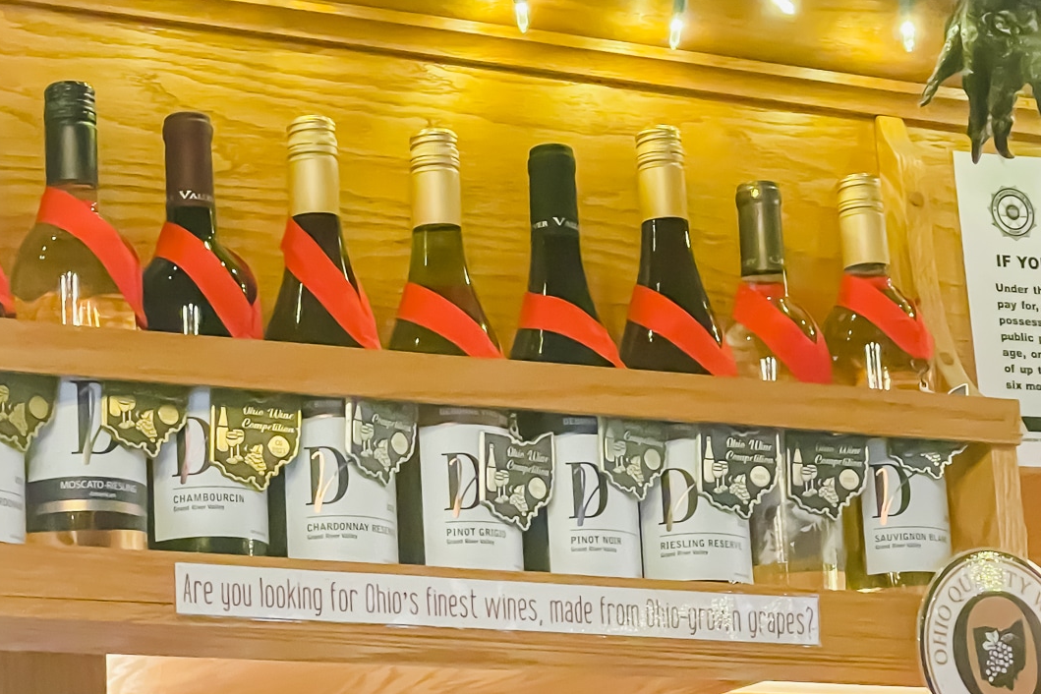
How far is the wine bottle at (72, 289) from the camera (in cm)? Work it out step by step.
Opposite edges: (69, 81), (84, 545)
Physical size: about 33.8 cm
Size in the image = sqrt((84 - 69)^2 + (545 - 81)^2) = 464 px
Focal length: about 2100 px
Distance from the camera = focal length * physical size / size in the image = 2100 * 33.8 / 464 = 153.0 cm
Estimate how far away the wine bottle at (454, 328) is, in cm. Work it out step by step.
Opposite edges: (440, 130), (463, 568)
Physical size: about 31.6 cm
Size in the image = sqrt((463 - 440)^2 + (568 - 130)^2) = 439 px
Distance from the camera = focal length * physical size / size in the image = 2100 * 31.6 / 439 = 151.2 cm
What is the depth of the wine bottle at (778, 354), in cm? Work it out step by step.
Opposite edges: (763, 181), (809, 589)
Physical size: about 34.4 cm
Size in the image = sqrt((809 - 763)^2 + (589 - 181)^2) = 411 px
Distance from the camera = focal length * physical size / size in the image = 2100 * 34.4 / 411 = 175.8 cm
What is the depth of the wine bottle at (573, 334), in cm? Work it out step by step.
Opposite edges: (557, 144), (584, 575)
Physical size: about 34.3 cm
Size in the image = sqrt((584 - 557)^2 + (575 - 144)^2) = 432 px
Distance from the camera = focal length * physical size / size in the image = 2100 * 34.3 / 432 = 166.7 cm
